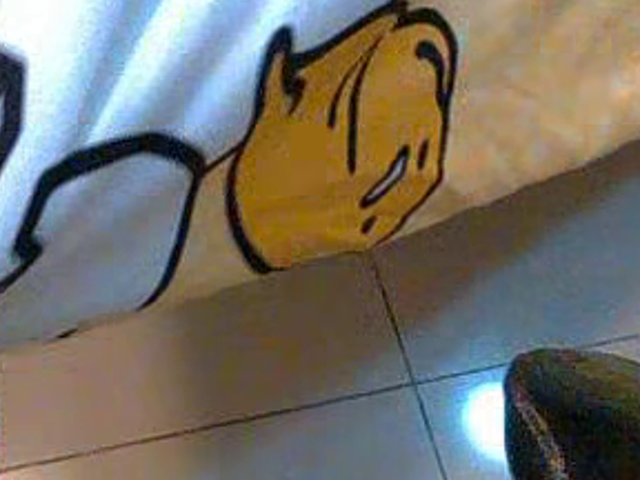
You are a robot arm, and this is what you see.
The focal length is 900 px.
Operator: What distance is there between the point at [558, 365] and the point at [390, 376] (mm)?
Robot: 640 mm
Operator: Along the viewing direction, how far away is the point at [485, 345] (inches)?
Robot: 30 in
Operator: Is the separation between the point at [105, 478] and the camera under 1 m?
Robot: yes
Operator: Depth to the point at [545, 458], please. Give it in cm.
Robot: 10 cm
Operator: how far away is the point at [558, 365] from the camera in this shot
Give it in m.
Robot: 0.10 m
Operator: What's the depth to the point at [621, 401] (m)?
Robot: 0.09 m
